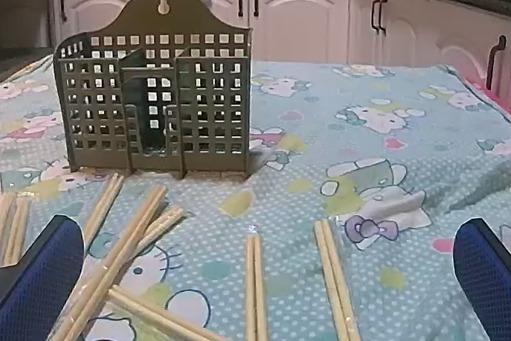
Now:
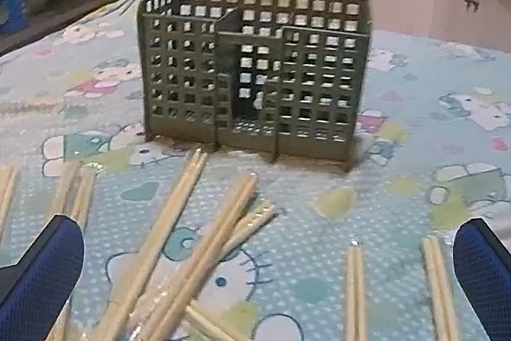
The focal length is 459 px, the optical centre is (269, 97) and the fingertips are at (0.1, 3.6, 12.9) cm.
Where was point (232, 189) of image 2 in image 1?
[145, 199]
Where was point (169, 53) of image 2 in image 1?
[84, 92]
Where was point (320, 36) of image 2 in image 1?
[211, 64]
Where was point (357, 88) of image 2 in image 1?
[245, 105]
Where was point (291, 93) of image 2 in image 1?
[190, 116]
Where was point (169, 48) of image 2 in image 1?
[83, 88]
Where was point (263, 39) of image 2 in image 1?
[163, 71]
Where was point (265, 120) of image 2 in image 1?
[171, 143]
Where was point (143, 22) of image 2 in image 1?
[59, 67]
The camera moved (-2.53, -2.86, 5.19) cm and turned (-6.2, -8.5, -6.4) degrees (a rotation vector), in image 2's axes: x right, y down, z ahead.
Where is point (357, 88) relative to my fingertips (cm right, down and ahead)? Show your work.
In image 1: (245, 105)
Lens distortion: small
Without the rotation = (245, 105) rotated by (6.2, 8.5, 6.4) degrees = (315, 56)
Disparity in x = 315 − 357 = -42 px
Pixels from centre = 315 − 269 = 46 px
Depth = (focal length × move right − pixels from centre × move ahead) ÷ disparity = (459 × (-2.53) − 46 × 5.19) ÷ (-42) = (-1161.27 − 238.74) ÷ (-42) = -1400.01 ÷ (-42) = 33.3 cm
Right of the camera = (x − centre x) × depth ÷ focal length = (357 − 269) × 33.3 ÷ 459 = 6.4 cm
Down from the camera = (y − centre y) × depth ÷ focal length = (88 − 97) × 33.3 ÷ 459 = -0.7 cm
Offset = (right, down, depth) − fingertips = (6.4, -0.7, 33.3) − (0.1, 3.6, 12.9) = (6.3, -4.3, 20.4) cm
Between the fingers? no
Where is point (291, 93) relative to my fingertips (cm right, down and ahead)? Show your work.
In image 1: (190, 116)
Lens distortion: small
Without the rotation = (190, 116) rotated by (6.2, 8.5, 6.4) degrees = (260, 61)
Disparity in y = 61 − 93 = -32 px
Pixels from centre = 61 − 97 = -36 px
Depth = (focal length × move down − pixels from centre × move ahead) ÷ disparity = (459 × (-2.86) − (-36) × 5.19) ÷ (-32) = (-1312.74 − (-186.84)) ÷ (-32) = -1125.9 ÷ (-32) = 35.2 cm
Right of the camera = (x − centre x) × depth ÷ focal length = (291 − 269) × 35.2 ÷ 459 = 1.7 cm
Down from the camera = (y − centre y) × depth ÷ focal length = (93 − 97) × 35.2 ÷ 459 = -0.3 cm
Offset = (right, down, depth) − fingertips = (1.7, -0.3, 35.2) − (0.1, 3.6, 12.9) = (1.6, -3.9, 22.3) cm
Between the fingers? no
